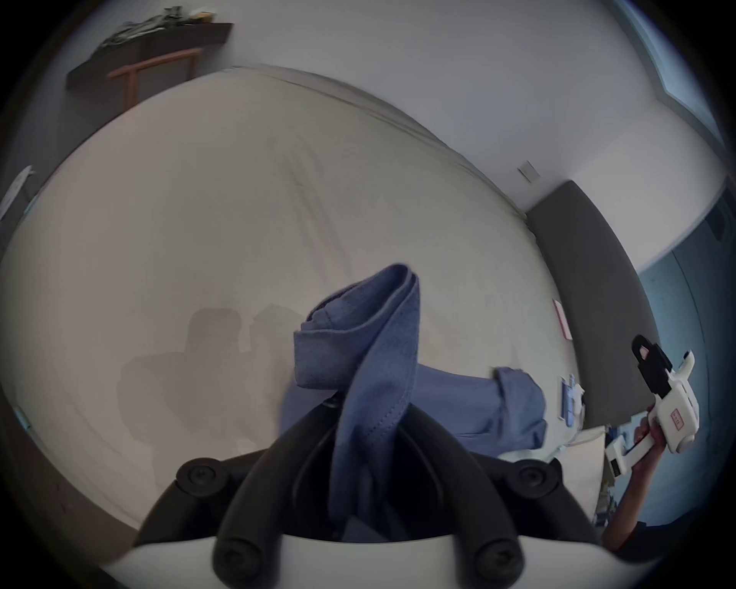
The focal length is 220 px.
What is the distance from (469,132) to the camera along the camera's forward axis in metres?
0.937

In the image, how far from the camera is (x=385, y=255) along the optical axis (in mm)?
338

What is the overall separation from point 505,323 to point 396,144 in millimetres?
636

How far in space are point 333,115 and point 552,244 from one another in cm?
141.4

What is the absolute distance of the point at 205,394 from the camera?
14.9 cm

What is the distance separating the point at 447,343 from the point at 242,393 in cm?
29.0

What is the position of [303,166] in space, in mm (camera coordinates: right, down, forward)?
(-118, -233, 340)

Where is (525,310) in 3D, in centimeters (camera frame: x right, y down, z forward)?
(48.3, 4.5, 55.9)

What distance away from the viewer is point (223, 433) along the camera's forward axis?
142mm

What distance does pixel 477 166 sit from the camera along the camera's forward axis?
1.118 metres

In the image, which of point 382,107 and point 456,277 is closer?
point 456,277

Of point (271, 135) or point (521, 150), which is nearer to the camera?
point (271, 135)

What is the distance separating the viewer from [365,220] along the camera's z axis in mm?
352

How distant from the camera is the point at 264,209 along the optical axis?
0.264 meters

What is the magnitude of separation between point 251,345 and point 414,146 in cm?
83.8

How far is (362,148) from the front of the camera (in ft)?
1.565

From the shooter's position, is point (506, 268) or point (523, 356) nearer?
point (523, 356)

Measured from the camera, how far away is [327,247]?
289 millimetres

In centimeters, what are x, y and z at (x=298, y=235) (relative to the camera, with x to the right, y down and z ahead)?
(-9.2, -8.0, 27.3)

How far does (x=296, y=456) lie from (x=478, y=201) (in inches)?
37.25

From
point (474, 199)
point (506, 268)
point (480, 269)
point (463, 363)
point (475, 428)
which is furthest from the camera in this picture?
point (474, 199)

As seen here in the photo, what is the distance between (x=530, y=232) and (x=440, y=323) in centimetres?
138.9

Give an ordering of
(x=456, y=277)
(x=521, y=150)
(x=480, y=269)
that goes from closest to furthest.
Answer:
(x=456, y=277) → (x=480, y=269) → (x=521, y=150)
